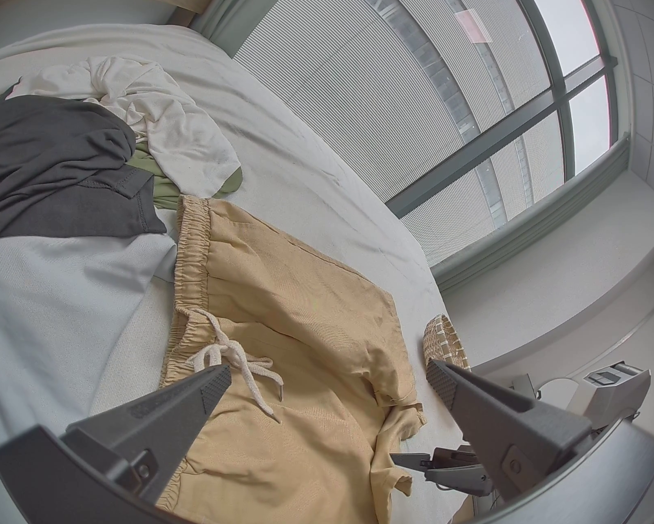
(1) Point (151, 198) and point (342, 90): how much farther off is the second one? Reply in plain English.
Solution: The range offset of point (342, 90) beyond point (151, 198) is 74.0 cm.
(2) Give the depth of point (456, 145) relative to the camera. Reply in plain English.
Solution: Point (456, 145) sits 114.5 cm from the camera.
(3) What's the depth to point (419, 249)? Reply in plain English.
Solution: By my estimate, point (419, 249) is 140.8 cm from the camera.
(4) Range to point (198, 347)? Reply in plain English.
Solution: From where the picture was taken, point (198, 347) is about 14.6 cm away.
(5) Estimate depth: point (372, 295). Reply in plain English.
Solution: Looking through the camera, point (372, 295) is about 45.7 cm away.
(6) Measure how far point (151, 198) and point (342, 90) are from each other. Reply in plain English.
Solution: The distance from point (151, 198) to point (342, 90) is 114.5 cm.
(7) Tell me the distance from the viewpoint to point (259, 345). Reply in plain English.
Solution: The distance between the lens and point (259, 345) is 19.0 cm.
